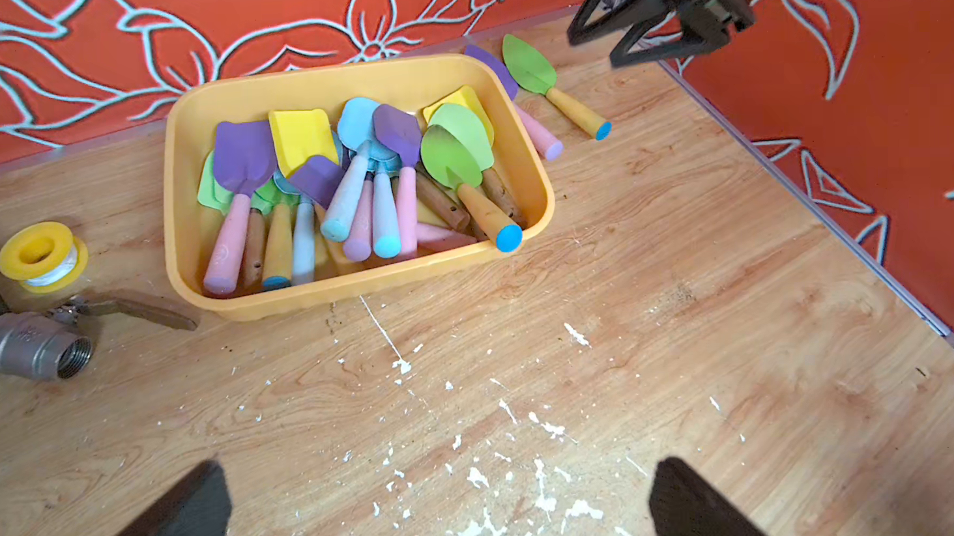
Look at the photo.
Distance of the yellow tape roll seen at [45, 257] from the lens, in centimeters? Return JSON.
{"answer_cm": 41.2}
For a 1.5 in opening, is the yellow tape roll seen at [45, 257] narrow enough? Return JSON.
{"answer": false}
